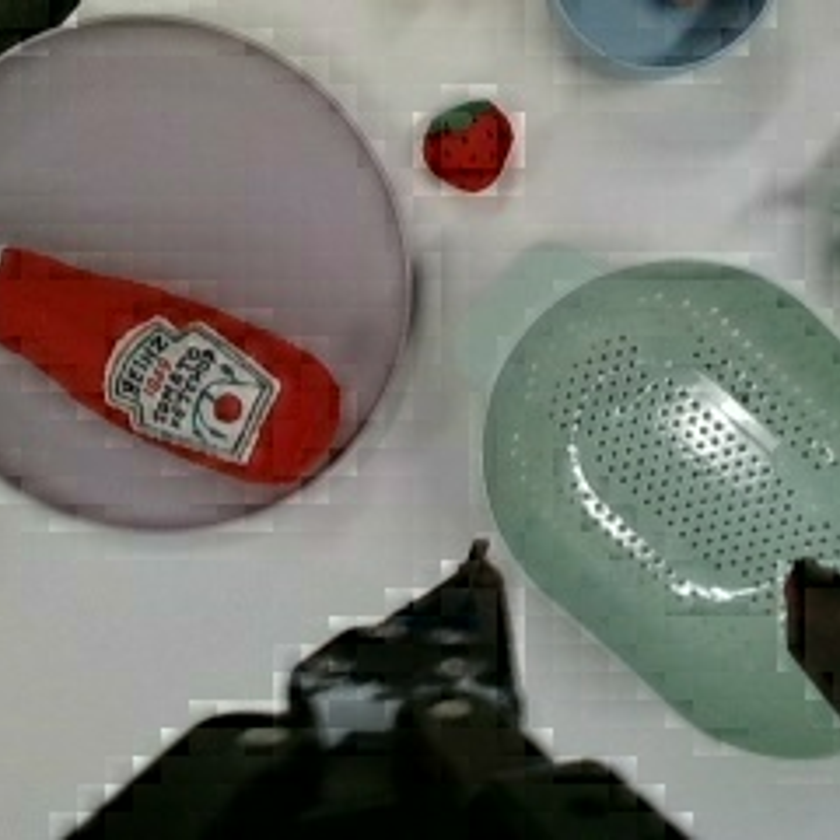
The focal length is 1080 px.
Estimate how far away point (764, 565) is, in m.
0.52
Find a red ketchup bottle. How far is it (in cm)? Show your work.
Position in the image: (187, 376)
Edges: (88, 406), (141, 283)
Span in the image = sqrt((141 - 88)^2 + (406 - 283)^2) = 134 px
True span: about 6.1 cm
Distance from the camera = focal length * true span / span in the image = 1080 * 6.1 / 134 = 49.2 cm
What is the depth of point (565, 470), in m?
0.52
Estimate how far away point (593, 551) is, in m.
0.51
